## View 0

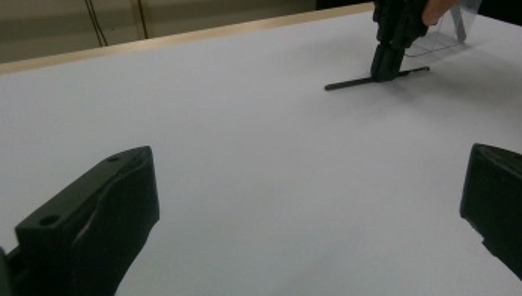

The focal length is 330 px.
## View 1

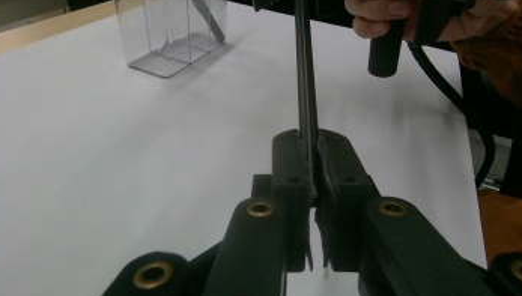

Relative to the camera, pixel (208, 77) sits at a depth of 37 cm.
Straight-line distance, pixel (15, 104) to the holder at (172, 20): 16 cm.
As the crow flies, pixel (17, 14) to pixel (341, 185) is 170 cm.
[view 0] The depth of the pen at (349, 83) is 35 cm.
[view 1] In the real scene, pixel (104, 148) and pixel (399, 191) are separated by 24 cm, point to point.
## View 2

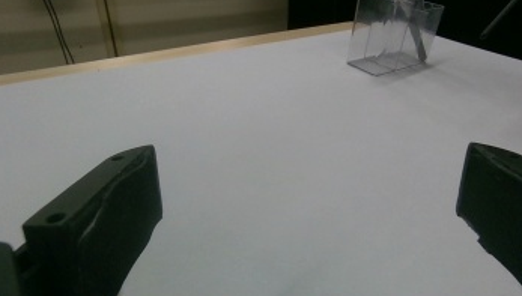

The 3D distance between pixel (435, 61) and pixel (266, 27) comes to 143 cm.
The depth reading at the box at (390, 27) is 40 cm.
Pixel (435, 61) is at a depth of 51 cm.
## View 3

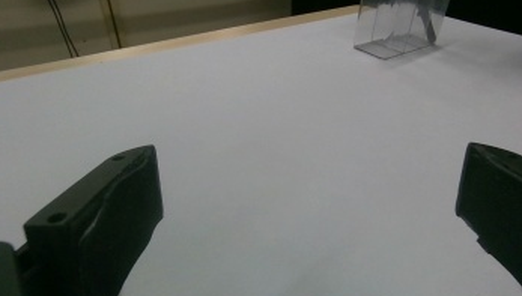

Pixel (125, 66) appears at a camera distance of 39 cm.
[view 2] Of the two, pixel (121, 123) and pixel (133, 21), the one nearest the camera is pixel (121, 123).
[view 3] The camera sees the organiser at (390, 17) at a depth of 40 cm.
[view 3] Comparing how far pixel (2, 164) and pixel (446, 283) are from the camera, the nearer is pixel (446, 283).
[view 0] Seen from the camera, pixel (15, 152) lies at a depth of 26 cm.
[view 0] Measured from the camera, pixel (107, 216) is 7 cm away.
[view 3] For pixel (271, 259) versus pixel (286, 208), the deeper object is pixel (286, 208).
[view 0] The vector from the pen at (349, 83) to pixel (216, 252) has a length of 24 cm.
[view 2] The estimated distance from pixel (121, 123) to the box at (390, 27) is 34 cm.
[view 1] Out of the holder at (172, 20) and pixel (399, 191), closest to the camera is pixel (399, 191).
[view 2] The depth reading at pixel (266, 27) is 181 cm.
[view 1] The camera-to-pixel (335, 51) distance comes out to 46 cm.
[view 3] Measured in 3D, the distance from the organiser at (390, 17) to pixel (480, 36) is 23 cm.
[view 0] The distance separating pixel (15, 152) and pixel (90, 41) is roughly 125 cm.
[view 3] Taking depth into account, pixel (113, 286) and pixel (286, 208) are 16 cm apart.
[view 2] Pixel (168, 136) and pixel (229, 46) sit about 32 cm from each other.
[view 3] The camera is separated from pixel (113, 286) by 7 cm.
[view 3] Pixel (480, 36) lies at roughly 51 cm from the camera.
